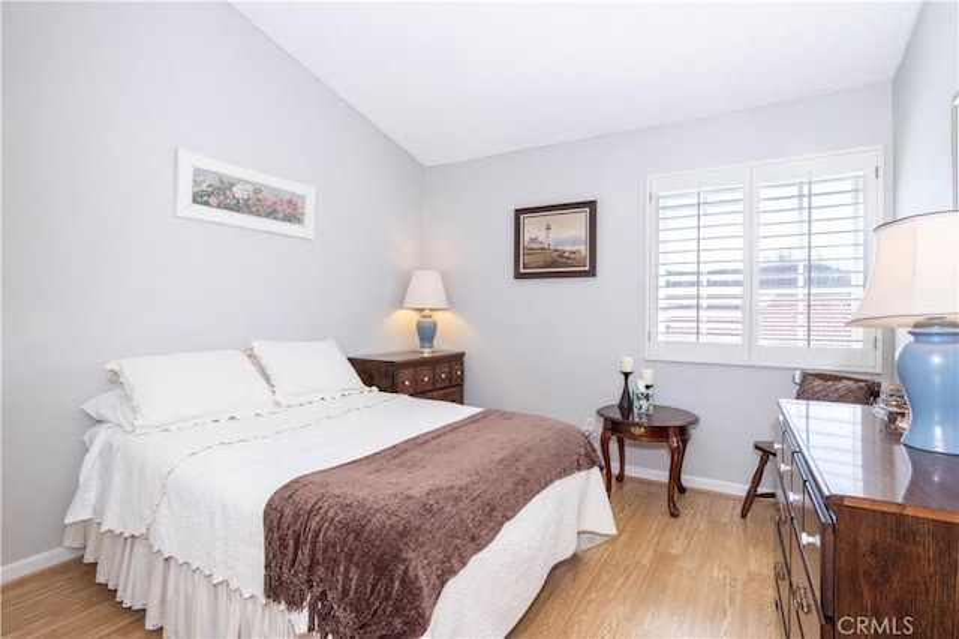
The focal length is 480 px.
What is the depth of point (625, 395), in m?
3.178
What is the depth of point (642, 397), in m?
3.086
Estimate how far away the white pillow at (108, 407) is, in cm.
216.6
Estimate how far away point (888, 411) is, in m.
1.547
